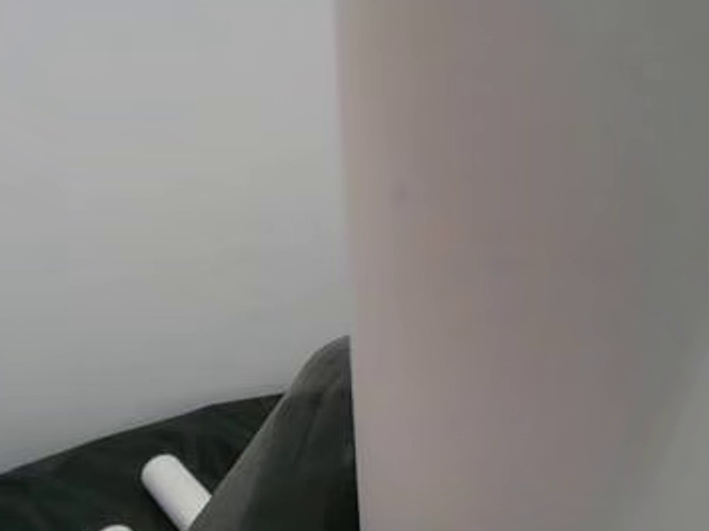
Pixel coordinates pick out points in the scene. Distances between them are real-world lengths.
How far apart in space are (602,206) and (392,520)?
0.026 m

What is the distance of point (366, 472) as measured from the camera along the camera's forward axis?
58 millimetres

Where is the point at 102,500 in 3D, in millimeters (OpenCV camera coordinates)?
(-172, 162, 577)

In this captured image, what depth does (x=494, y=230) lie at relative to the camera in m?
0.052

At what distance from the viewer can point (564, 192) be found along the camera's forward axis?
0.161 ft

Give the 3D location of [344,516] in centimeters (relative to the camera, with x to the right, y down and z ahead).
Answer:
(-0.1, 1.9, 6.2)

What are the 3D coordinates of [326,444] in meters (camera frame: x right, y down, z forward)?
(-0.002, 0.015, 0.069)

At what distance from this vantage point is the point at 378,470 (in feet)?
0.185

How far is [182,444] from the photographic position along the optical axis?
609 millimetres

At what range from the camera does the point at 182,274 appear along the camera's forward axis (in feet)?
1.857

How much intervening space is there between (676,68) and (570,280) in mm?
14

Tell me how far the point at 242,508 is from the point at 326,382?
16 mm

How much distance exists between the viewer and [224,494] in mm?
68

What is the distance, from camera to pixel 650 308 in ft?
0.164

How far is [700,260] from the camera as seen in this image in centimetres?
4.8
